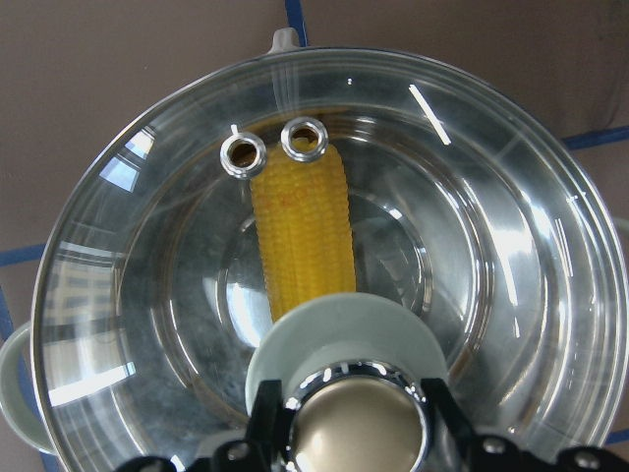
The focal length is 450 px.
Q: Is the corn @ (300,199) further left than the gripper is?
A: Yes
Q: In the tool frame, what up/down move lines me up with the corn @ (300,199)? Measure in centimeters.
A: Up by 7.1 cm
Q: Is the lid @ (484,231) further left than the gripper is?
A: No
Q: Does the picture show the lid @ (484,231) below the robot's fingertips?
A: No
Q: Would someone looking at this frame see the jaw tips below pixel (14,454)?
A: No
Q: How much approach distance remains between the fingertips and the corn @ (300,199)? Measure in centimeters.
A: ~7.6 cm
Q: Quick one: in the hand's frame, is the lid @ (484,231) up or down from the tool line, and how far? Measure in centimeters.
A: Up by 5.2 cm
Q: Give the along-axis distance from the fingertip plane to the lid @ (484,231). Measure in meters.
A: ~0.097 m
